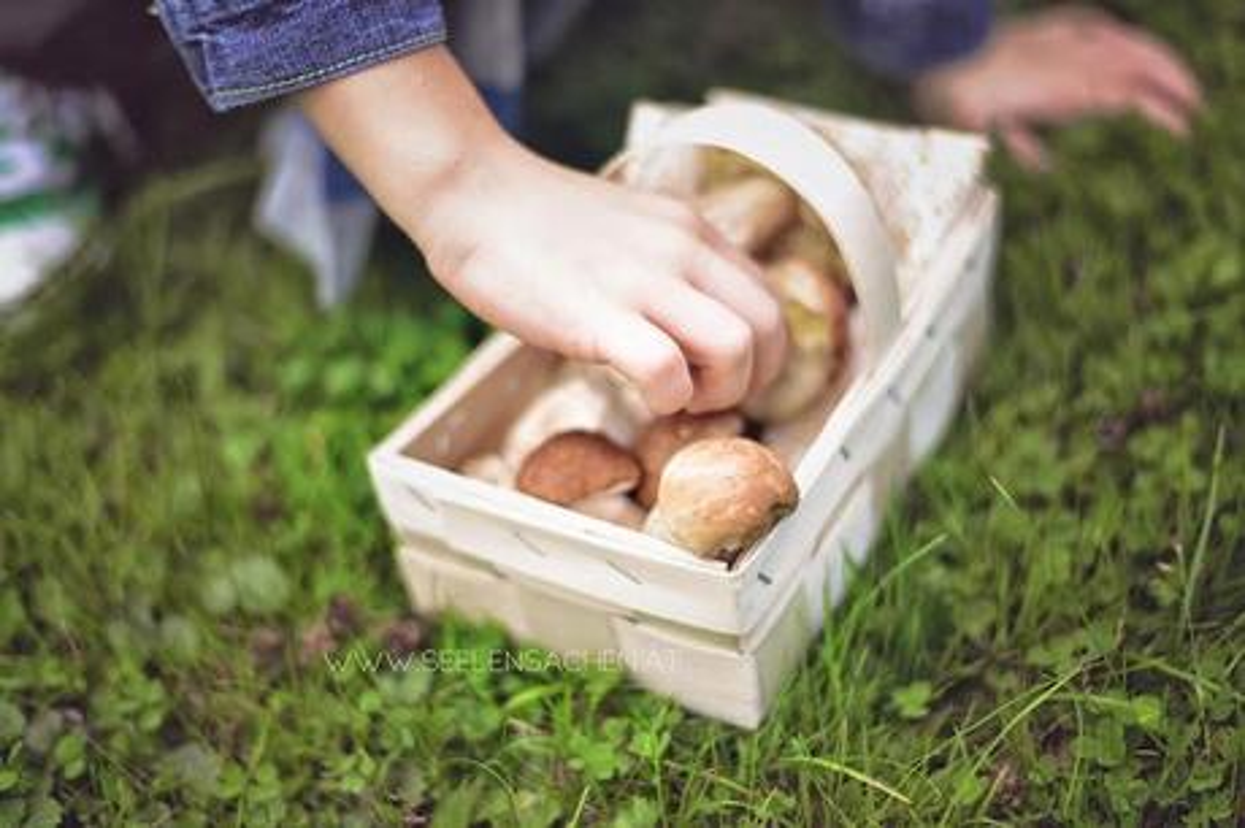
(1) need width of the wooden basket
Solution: 18.1 cm
